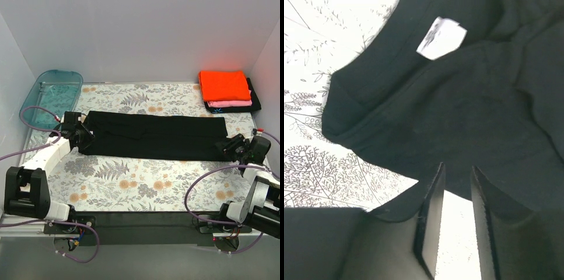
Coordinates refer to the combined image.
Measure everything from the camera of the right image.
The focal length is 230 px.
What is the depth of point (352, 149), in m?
0.18
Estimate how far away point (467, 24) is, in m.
0.18
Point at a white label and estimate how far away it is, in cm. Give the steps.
Location: (441, 38)
Endpoints: (430, 59), (454, 21)
Apparent span = sqrt((454 - 430)^2 + (59 - 21)^2) = 45 px
Physical span ≈ 3.6 cm
Distance = focal length * physical span / apparent span = 230 * 3.6 / 45 = 18.4 cm
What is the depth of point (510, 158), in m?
0.25
